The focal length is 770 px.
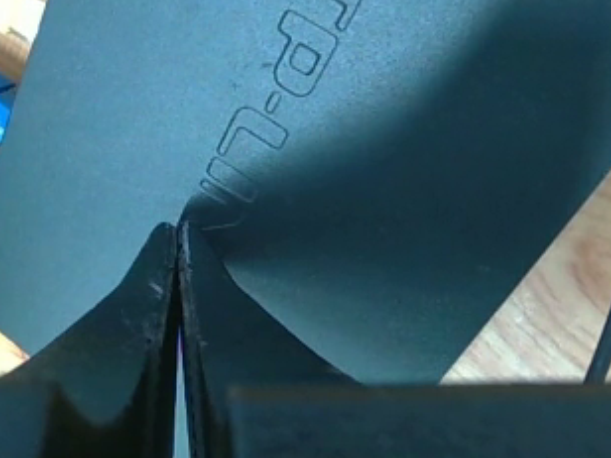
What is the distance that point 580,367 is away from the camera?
0.16 m

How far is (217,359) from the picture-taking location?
0.272ft

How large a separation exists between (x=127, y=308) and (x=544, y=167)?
2.53 inches

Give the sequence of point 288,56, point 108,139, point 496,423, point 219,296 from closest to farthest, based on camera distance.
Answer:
point 496,423
point 219,296
point 288,56
point 108,139

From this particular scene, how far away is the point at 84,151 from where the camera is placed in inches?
5.90

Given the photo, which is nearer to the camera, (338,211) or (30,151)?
(338,211)

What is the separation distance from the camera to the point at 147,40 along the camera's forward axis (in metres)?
0.14

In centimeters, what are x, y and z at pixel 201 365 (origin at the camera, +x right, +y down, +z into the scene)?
(-1.1, 1.4, 8.2)

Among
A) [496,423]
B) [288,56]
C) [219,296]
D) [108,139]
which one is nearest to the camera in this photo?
[496,423]

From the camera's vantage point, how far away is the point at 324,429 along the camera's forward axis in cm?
3.4

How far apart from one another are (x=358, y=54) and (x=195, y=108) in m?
0.03

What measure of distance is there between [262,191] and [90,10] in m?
0.05

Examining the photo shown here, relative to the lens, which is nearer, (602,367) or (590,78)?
(590,78)

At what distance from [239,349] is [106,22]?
0.252ft

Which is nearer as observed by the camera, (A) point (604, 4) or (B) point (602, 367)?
(A) point (604, 4)

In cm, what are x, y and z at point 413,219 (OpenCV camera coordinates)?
(1.7, -0.2, 13.0)

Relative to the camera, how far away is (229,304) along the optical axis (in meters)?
0.10

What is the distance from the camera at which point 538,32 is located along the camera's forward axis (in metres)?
0.11

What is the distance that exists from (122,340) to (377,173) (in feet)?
0.19

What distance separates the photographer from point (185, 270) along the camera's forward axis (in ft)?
0.38

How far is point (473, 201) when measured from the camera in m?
0.12

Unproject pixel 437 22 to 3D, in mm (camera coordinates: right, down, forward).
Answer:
(19, -31, 115)

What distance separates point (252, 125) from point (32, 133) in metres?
0.05
